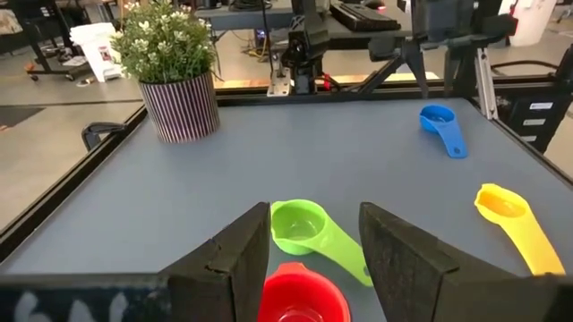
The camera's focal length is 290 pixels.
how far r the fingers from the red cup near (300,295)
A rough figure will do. ~16cm
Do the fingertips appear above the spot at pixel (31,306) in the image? yes
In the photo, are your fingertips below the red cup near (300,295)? no
